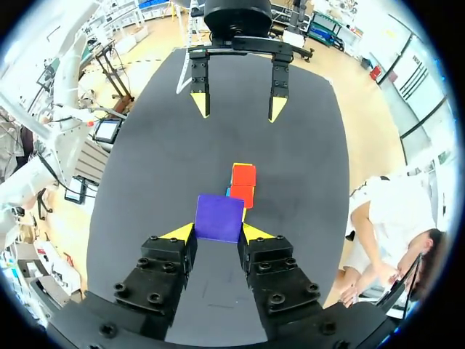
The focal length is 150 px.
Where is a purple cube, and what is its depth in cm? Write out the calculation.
Position in the image: (219, 214)
Endpoints: (196, 215), (241, 221)
Size in pixels = √((241 - 196)² + (221 - 215)²) = 45 px
Actual size ≈ 2.8 cm
Distance from the camera = focal length × actual size / size in pixels = 150 × 2.8 / 45 = 9.3 cm
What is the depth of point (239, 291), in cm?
25.5
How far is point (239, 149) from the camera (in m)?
0.352
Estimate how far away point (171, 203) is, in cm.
31.2
